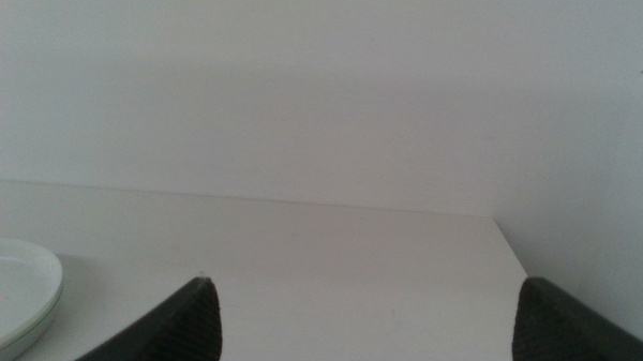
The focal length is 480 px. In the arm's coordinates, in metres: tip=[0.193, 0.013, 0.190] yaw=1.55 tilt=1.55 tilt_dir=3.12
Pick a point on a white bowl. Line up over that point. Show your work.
White bowl: at (29, 265)
Where the gripper would land: below the image
Offset right in the image ≈ -0.267 m
Offset up in the image ≈ 0.273 m
Image right, in the arm's axes = (cos(yaw), sin(yaw)) = (cos(1.55), sin(1.55)) = (0.021, 1.000)
Image up, in the arm's axes = (-sin(yaw), cos(yaw)) = (-1.000, 0.021)
Move = offset right · image right + offset up · image up = -0.267 · (0.021, 1.000) + 0.273 · (-1.000, 0.021) = (-0.279, -0.261) m
Goal = tip + move = (0.193, 0.013) + (-0.279, -0.261) = (-0.086, -0.248) m
Length of the move = √((-0.279)² + (-0.261)²) = 0.382 m
Lined up already (within 0.02 m)? 0.382 ≥ 0.02, so no
